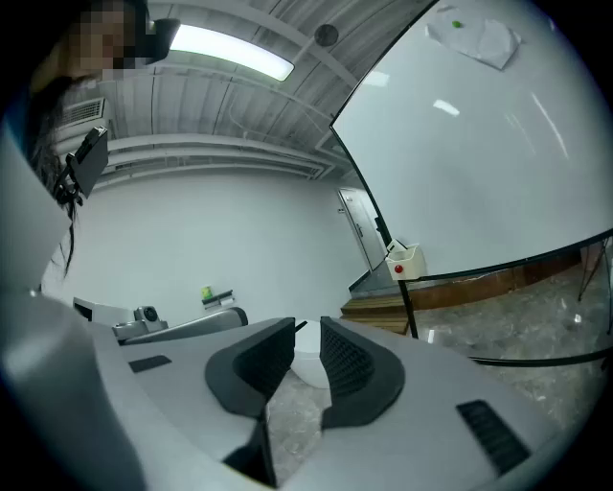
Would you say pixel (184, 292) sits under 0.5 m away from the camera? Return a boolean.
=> false
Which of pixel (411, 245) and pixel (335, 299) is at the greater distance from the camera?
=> pixel (335, 299)
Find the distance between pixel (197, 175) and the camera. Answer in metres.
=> 1.46
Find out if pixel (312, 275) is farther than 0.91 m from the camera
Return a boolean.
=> true
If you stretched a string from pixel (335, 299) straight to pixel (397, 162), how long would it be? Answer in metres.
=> 2.00
